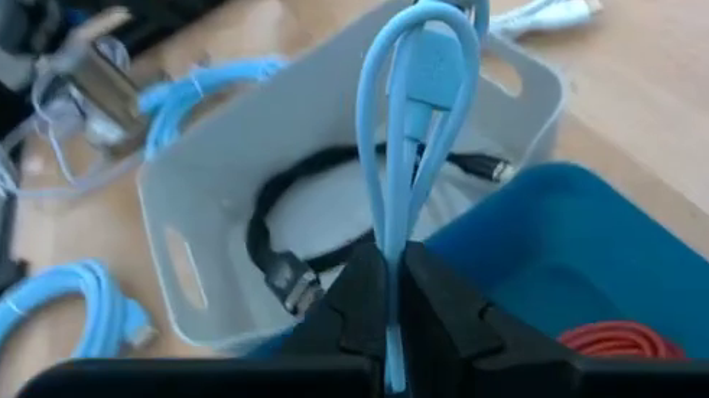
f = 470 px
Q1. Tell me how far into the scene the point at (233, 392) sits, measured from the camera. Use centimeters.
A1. 3.5 centimeters.

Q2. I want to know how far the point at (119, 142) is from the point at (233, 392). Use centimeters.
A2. 43.9 centimeters.

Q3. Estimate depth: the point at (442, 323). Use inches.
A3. 2.7 inches.

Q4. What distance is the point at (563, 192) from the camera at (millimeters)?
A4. 197 millimeters.

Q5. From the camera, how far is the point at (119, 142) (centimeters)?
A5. 41.7 centimeters.

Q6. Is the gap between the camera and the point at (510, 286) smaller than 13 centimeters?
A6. No.

